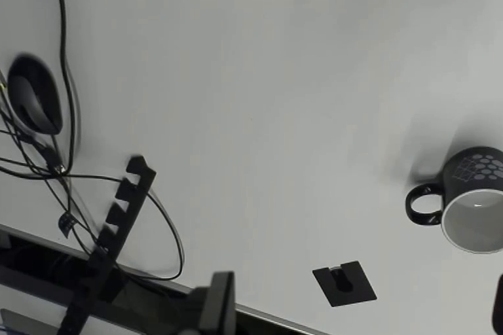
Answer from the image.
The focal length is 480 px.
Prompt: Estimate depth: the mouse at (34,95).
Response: 687mm

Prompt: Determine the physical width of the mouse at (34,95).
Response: 68mm

